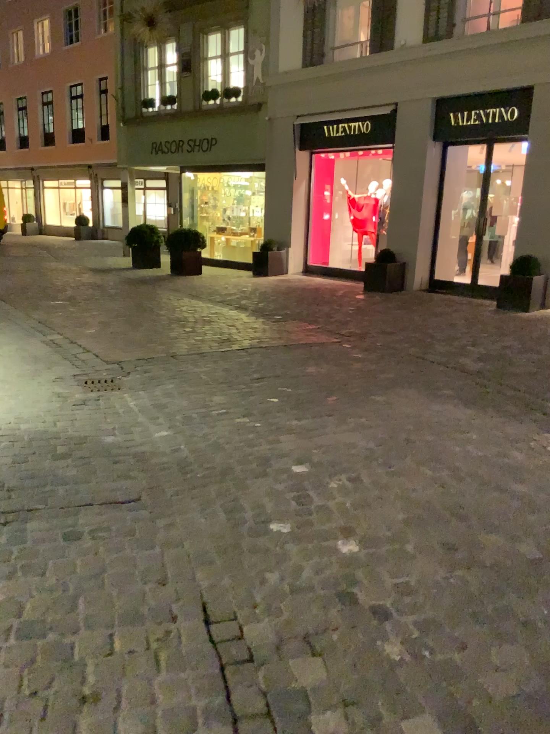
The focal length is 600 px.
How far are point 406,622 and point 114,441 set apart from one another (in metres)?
1.98

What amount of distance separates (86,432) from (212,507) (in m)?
1.15

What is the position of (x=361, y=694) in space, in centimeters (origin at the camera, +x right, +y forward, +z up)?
(24, 168, -93)

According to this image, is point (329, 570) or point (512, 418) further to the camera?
point (512, 418)

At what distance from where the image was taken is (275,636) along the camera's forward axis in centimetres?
190

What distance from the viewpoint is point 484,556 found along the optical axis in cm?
236

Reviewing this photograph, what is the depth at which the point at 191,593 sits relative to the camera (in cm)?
210

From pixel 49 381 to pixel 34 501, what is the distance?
6.43ft

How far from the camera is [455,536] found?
8.18 feet

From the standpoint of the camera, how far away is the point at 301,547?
2.40 metres

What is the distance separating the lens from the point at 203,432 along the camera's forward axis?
3.57 meters

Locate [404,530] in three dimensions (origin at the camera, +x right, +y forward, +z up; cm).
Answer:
(54, 253, -72)

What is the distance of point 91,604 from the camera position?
200 centimetres

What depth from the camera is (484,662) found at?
1795 mm

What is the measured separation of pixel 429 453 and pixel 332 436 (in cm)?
57

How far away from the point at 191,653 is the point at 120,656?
0.21 meters

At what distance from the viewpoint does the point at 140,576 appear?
218 centimetres

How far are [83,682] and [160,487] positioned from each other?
1.22m

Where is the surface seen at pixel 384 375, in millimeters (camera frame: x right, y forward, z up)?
(894, 4914, -135)
